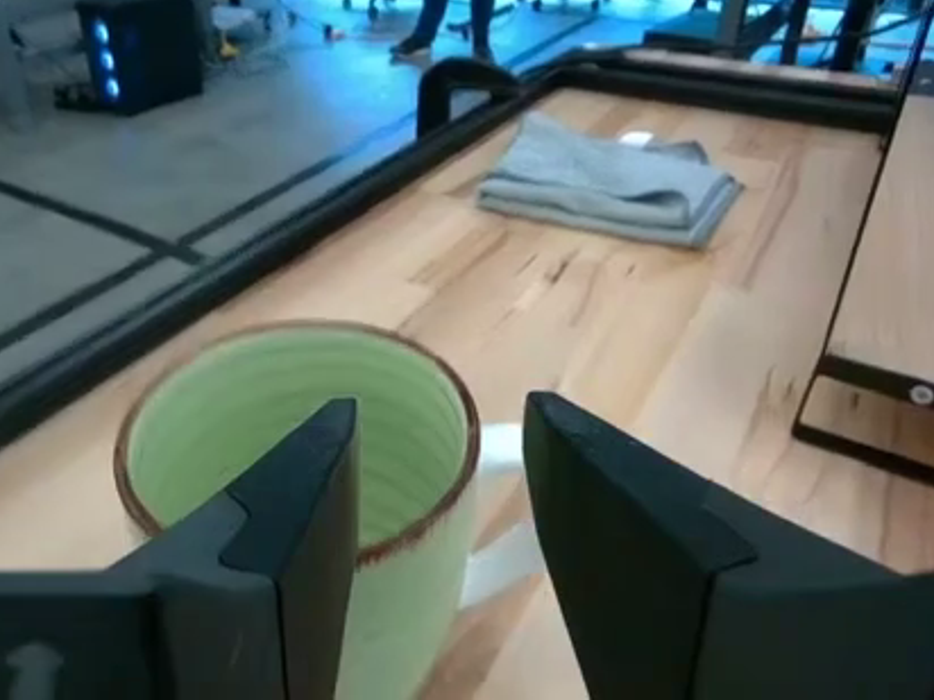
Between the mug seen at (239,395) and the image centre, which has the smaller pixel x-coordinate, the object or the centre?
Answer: the object
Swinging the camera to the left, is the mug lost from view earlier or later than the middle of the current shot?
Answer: later
